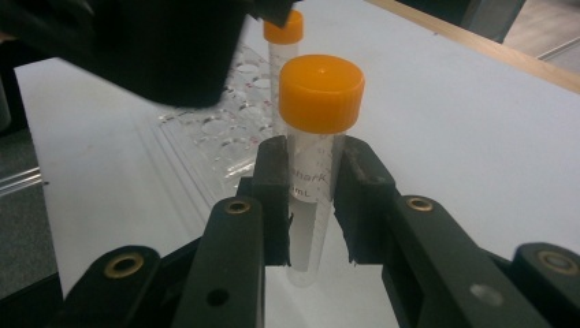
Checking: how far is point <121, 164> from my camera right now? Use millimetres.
242
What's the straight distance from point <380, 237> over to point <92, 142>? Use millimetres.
267
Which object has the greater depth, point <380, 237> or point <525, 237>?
point <525, 237>
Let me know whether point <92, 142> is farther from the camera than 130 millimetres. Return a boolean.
True
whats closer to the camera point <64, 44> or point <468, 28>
point <64, 44>
